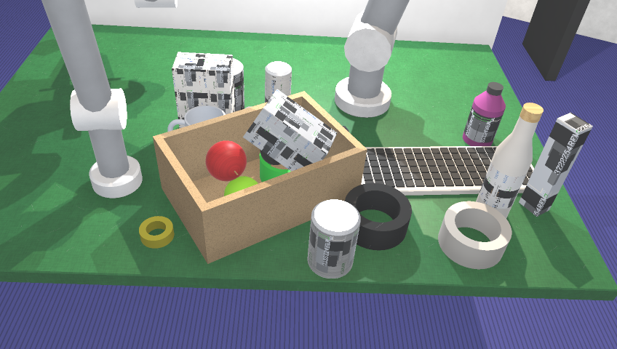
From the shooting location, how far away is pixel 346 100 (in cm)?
115.1

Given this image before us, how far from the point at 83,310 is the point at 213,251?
107.7 centimetres

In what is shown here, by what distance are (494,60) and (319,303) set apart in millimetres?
937

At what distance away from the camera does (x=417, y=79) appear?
4.255 feet

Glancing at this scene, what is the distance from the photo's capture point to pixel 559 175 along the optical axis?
0.899 m

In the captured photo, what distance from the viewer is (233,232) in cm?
82.9

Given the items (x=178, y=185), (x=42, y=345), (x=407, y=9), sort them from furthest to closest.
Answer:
(x=42, y=345) > (x=407, y=9) > (x=178, y=185)

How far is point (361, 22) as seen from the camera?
3.503ft

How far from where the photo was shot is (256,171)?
3.301 feet

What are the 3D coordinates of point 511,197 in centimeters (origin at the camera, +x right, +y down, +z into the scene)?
(34.8, 3.9, 90.2)

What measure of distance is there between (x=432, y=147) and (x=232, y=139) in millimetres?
408

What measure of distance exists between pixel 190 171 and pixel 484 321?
122.1cm

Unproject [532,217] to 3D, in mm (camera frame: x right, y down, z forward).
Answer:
(408, 79, 962)

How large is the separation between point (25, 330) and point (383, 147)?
50.46 inches

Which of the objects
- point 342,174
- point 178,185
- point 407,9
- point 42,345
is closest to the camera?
point 178,185

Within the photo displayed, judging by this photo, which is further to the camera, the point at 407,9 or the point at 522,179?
the point at 407,9

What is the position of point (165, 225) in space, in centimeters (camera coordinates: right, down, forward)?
(-23.6, 8.4, 87.2)

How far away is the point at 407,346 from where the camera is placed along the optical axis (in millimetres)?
1660

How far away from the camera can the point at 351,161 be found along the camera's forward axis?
88.6 centimetres

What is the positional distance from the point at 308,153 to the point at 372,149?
0.233m

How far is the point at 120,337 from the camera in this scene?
1.626m

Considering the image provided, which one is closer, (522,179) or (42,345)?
(522,179)
